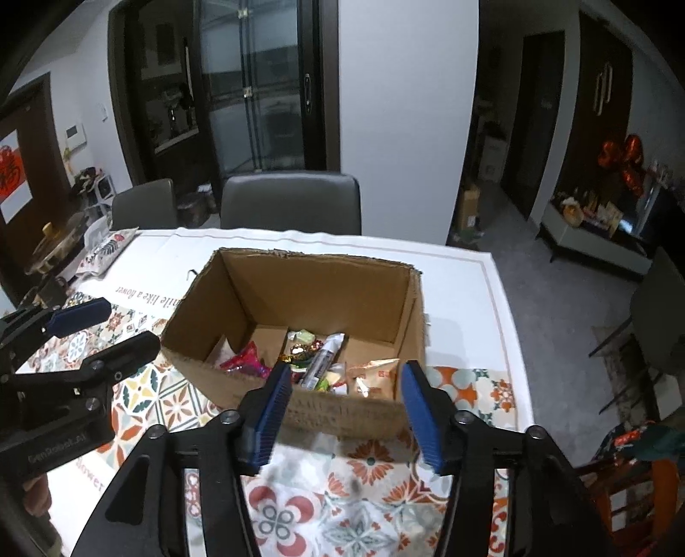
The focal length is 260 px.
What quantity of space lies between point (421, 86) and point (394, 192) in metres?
0.561

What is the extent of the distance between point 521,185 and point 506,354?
2.818m

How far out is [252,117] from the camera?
3.715 feet

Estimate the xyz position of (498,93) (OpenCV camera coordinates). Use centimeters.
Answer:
(187.1, -248.8, 213.3)

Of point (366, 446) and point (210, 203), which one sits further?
point (210, 203)

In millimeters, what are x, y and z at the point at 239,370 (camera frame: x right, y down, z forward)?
(-130, 92, 294)

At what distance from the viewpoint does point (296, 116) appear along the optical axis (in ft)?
3.651

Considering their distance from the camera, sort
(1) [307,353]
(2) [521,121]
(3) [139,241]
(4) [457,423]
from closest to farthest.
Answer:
(4) [457,423]
(1) [307,353]
(3) [139,241]
(2) [521,121]

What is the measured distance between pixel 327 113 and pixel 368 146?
9.84 inches

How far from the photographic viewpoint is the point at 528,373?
3.517ft

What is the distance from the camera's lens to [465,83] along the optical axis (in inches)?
30.48

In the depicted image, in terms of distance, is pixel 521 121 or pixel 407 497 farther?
pixel 521 121

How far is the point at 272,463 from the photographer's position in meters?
0.259

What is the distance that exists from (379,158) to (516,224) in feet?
5.791

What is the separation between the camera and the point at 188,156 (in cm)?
182.4

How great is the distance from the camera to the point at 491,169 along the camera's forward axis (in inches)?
106.17

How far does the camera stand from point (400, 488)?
9.31 inches
